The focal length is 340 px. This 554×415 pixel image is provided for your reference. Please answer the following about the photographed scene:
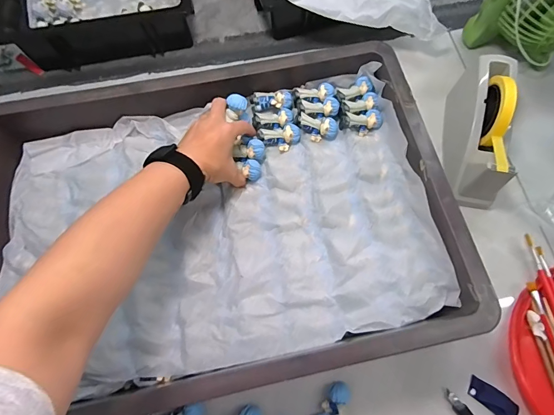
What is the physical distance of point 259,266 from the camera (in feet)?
1.420

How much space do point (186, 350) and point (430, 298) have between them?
30.1 centimetres

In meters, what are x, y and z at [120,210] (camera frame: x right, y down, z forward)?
(-0.135, 0.003, 0.306)

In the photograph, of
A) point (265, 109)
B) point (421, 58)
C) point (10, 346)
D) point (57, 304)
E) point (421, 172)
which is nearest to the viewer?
point (10, 346)

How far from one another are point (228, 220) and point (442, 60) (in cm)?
49.7

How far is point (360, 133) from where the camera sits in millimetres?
507

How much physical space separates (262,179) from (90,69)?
1.354 ft

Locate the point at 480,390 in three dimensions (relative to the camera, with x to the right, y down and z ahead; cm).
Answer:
(26.2, 23.5, 42.7)

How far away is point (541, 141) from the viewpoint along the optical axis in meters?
0.555

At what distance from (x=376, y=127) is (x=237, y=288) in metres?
0.305

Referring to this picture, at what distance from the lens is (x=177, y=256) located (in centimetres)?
44.0

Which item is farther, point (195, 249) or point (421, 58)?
point (421, 58)

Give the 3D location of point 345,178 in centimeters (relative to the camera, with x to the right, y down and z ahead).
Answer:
(9.8, -4.2, 48.1)

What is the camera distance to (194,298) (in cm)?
42.7

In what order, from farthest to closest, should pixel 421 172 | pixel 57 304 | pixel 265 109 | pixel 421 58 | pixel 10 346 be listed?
pixel 421 58 → pixel 265 109 → pixel 421 172 → pixel 57 304 → pixel 10 346

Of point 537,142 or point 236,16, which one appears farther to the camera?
point 236,16

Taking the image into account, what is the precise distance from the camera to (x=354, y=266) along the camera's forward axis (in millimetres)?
434

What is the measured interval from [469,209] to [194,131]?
43.8cm

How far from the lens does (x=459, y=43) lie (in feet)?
2.073

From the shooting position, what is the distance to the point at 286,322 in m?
0.409

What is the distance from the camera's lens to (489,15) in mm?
542

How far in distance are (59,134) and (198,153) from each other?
0.874ft

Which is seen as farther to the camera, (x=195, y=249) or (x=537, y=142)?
(x=537, y=142)
